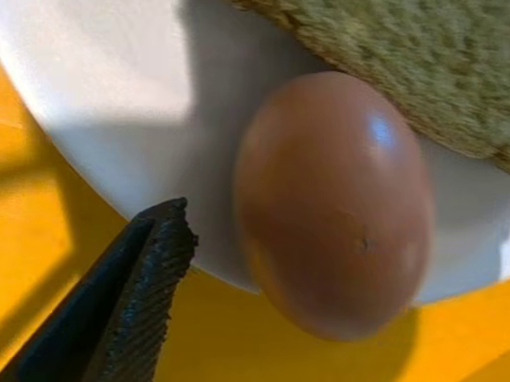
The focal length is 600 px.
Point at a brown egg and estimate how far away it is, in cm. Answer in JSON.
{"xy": [332, 180], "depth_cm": 10.8}
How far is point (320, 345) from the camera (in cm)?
19.3
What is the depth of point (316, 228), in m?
0.111
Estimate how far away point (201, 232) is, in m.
0.135
